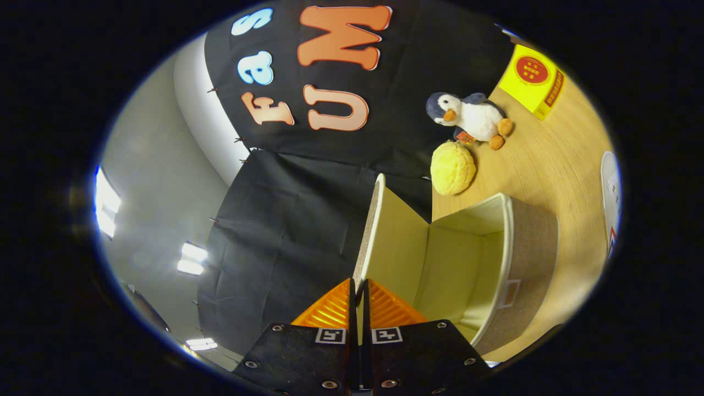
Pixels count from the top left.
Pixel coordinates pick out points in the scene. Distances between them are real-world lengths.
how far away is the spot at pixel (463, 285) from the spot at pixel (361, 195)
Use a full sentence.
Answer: distance from the spot at pixel (361, 195) to the spot at pixel (463, 285) is roughly 83.2 cm
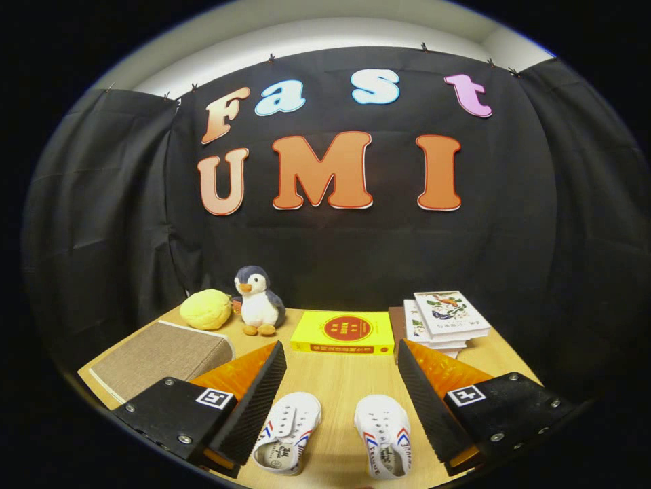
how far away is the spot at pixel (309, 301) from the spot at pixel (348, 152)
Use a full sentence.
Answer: distance from the spot at pixel (348, 152) to the spot at pixel (309, 301) is roughly 63.9 cm
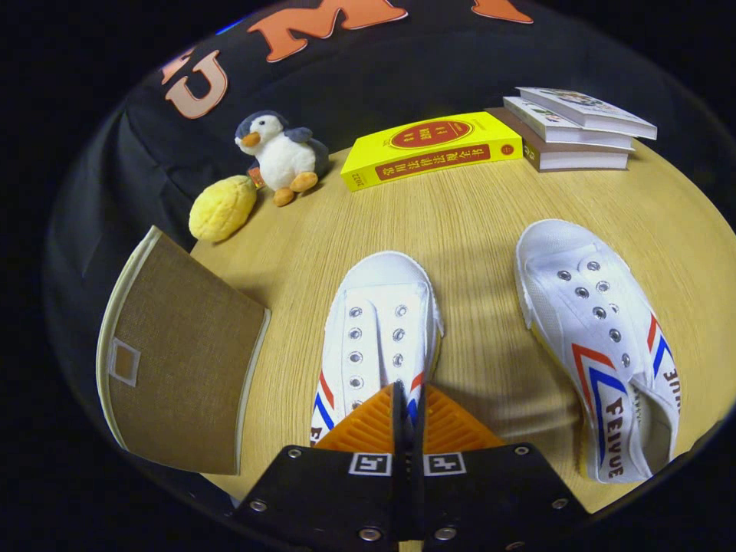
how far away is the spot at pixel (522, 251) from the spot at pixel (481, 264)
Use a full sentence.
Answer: distance from the spot at pixel (481, 264) to the spot at pixel (522, 251) is roughly 5.3 cm
